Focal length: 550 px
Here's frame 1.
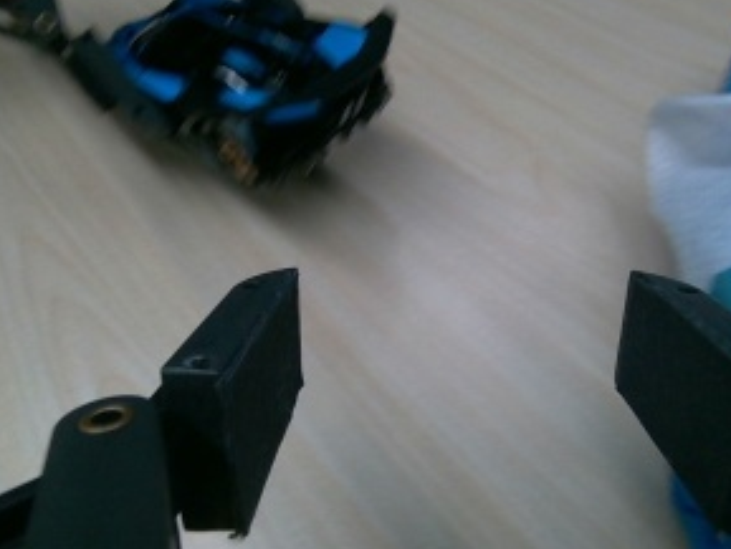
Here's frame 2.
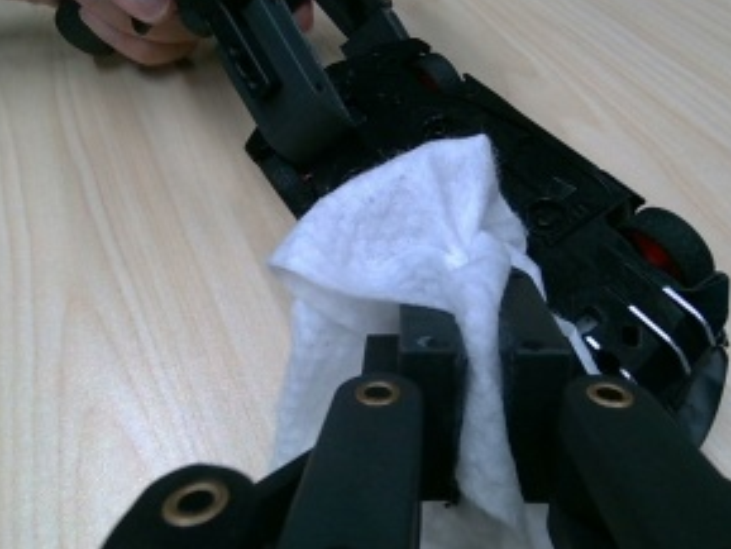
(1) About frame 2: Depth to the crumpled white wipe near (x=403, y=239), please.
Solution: 9.0 cm.
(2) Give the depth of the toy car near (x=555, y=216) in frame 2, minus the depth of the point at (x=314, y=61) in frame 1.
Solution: -7.5 cm.
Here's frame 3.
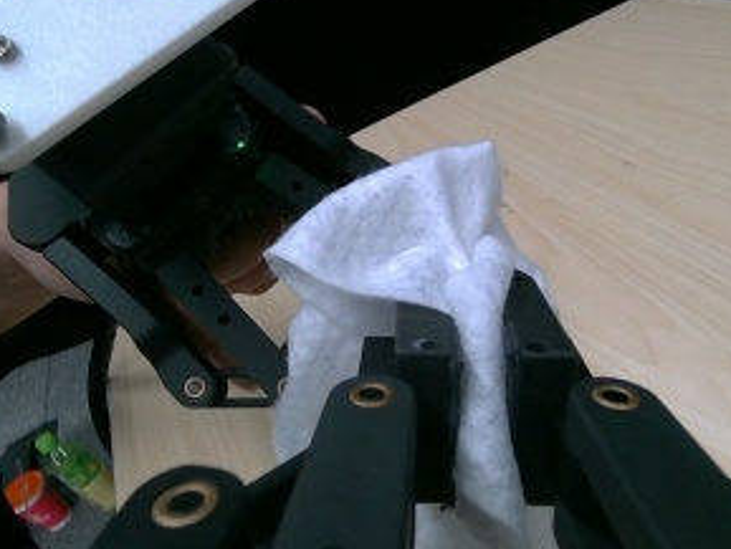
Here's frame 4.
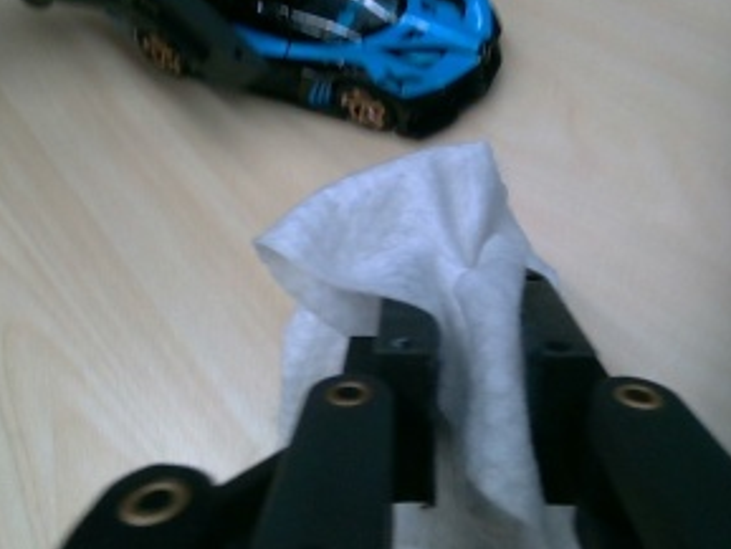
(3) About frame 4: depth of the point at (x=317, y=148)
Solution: 19.3 cm.
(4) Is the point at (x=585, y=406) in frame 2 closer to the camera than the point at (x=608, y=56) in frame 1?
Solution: Yes.
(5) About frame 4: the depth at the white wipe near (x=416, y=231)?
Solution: 9.4 cm.
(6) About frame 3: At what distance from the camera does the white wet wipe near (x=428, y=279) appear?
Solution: 9.2 cm.
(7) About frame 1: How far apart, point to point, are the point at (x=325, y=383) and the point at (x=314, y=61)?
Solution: 10.5 cm.
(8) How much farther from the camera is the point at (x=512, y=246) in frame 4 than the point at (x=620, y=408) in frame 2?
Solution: 3.3 cm.
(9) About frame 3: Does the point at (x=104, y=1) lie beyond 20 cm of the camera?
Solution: No.
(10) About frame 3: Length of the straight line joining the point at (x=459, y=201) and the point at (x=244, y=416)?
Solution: 21.3 cm.
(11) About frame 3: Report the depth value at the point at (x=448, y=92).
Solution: 50.6 cm.
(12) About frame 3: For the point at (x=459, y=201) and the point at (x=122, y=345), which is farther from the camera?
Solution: The point at (x=122, y=345).
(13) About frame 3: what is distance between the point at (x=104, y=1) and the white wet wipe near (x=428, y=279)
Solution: 7.0 cm.
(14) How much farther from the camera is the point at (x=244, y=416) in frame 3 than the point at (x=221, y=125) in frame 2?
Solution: 6.6 cm.
